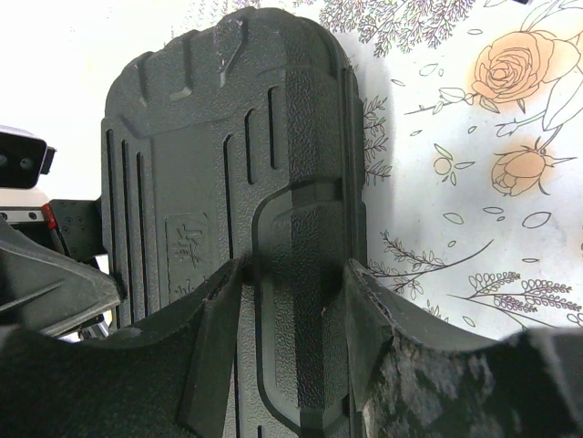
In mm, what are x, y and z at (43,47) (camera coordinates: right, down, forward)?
(-428, -297, 599)

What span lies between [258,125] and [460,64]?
0.294 feet

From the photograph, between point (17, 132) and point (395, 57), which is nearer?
point (395, 57)

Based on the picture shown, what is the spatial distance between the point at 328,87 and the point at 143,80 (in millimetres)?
96

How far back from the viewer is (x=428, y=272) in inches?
6.45

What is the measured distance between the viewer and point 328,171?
137 mm

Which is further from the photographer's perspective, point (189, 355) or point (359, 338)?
point (359, 338)

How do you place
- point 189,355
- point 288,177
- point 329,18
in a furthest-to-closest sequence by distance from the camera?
point 329,18 > point 288,177 > point 189,355

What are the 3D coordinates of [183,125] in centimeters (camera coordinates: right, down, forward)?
(-5.1, -4.4, 16.2)

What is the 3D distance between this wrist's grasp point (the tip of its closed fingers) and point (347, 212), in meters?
0.03

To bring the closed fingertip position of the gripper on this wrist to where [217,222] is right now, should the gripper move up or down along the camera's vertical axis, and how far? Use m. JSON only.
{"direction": "up", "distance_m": 0.019}

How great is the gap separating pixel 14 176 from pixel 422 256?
0.29 metres

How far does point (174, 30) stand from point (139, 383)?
1.147 feet

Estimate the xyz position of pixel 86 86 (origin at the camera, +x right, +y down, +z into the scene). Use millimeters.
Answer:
(-314, -206, 531)

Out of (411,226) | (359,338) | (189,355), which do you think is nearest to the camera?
(189,355)

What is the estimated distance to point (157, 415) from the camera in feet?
0.20

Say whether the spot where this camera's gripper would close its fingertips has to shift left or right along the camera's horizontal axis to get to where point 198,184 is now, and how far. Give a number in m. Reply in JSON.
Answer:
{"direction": "left", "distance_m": 0.042}

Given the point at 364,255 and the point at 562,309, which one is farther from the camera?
the point at 364,255

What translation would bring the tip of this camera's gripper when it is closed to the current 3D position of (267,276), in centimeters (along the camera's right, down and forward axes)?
(-1.0, 0.2, -1.1)

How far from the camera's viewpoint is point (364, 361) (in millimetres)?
102

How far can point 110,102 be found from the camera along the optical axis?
19.2 cm

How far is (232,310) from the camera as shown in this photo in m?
0.12

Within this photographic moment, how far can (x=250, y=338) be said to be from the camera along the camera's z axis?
0.476 ft

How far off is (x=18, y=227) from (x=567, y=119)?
1.031 ft

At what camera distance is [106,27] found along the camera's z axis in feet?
1.49

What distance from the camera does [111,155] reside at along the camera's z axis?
19.7cm

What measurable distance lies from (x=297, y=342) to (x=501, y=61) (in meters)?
0.13
